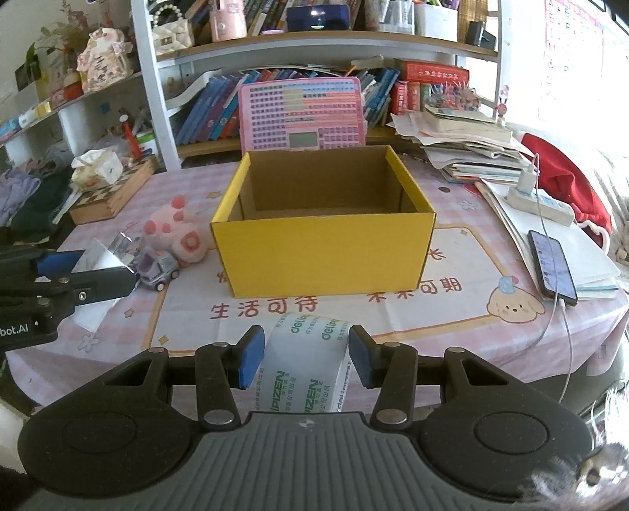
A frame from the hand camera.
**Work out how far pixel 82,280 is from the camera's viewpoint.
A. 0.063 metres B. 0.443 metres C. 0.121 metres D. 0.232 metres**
C

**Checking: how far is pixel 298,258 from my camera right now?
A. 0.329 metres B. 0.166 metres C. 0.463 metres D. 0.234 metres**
A

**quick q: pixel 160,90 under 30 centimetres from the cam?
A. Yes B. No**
B

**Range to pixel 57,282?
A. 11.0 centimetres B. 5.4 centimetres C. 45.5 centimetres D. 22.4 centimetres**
A

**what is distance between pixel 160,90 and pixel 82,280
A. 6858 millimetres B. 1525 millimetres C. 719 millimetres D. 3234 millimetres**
C

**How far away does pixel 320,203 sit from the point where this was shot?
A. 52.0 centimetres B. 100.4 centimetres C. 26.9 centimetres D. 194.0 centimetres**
A

